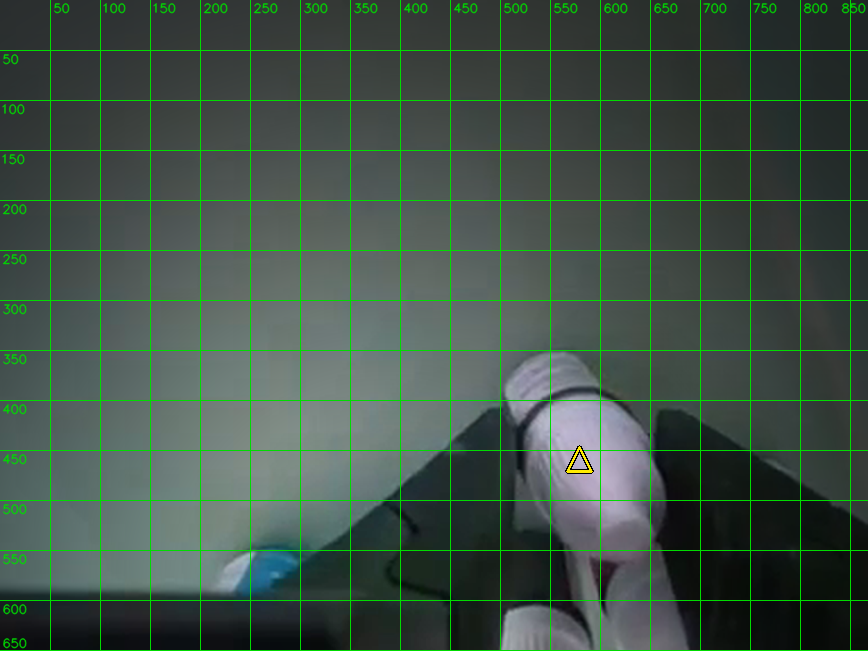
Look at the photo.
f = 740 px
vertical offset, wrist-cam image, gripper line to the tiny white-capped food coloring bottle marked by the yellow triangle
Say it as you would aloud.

up by one centimetre

